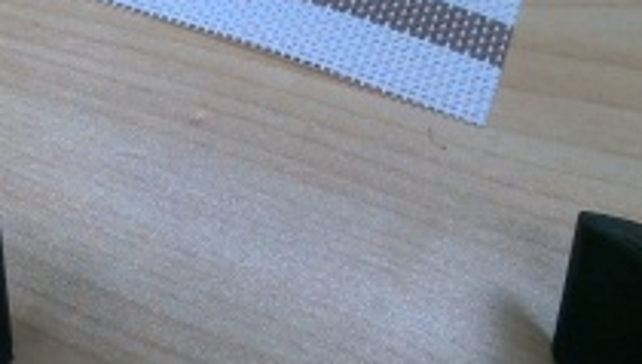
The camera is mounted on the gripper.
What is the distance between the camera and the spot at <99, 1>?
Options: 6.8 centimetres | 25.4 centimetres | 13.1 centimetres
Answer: 13.1 centimetres
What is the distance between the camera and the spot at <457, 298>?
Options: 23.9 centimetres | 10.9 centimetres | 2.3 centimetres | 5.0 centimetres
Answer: 10.9 centimetres
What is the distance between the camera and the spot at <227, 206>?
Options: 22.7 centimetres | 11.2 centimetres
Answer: 11.2 centimetres
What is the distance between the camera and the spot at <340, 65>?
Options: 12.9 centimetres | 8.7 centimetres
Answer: 12.9 centimetres
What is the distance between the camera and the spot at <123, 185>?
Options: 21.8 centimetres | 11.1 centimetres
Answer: 11.1 centimetres
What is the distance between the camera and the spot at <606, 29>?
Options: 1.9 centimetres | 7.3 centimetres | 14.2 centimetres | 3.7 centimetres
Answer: 14.2 centimetres
